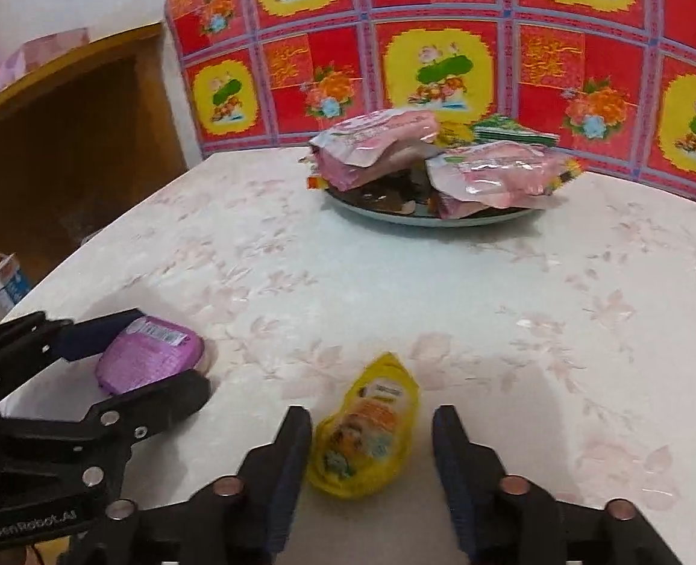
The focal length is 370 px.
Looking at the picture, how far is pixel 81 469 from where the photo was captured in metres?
0.081

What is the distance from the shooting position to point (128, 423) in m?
0.109

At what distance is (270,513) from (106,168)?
74.7 centimetres

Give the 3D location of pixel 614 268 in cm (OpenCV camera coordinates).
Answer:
(15.7, -1.2, 17.8)

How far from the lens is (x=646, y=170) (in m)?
0.279

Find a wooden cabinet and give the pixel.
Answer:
(72,115)

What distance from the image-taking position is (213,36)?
39.6cm

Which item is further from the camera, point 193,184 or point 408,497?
point 193,184

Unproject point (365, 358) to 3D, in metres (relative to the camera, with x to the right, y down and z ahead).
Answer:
(0.007, 0.032, 0.155)

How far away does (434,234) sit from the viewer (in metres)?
0.227

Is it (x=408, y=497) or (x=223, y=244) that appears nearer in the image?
(x=408, y=497)

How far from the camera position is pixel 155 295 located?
0.220 m

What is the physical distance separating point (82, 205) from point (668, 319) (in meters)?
0.941

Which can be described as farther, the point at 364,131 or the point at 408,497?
the point at 364,131

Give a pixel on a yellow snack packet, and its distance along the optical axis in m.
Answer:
[367, 437], 0.100 m

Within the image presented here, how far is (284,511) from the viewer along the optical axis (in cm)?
7.1

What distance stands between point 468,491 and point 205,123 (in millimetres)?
567

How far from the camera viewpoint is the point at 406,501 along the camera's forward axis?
0.338 ft

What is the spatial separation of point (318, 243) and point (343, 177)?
4.9 cm
